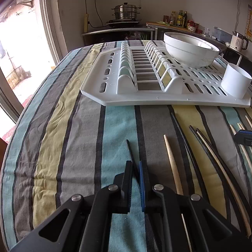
The photo places the black chopstick seen at column 129, row 148 at a depth of fourteen centimetres.
The photo places point column 169, row 60 at a depth of twenty-eight centimetres.
The photo places point column 118, row 187 at a depth of eight centimetres.
The photo places point column 212, row 179 at a depth of ten centimetres.
The photo places point column 161, row 66 at a depth of twenty-one centimetres.
The photo places point column 33, row 153 at a depth of fourteen centimetres.
The difference in camera distance, point column 206, row 80 minus point column 153, row 134, is seven centimetres.
The 3D distance between point column 169, row 60 and the black chopstick seen at column 129, row 148 comes to twenty-eight centimetres.
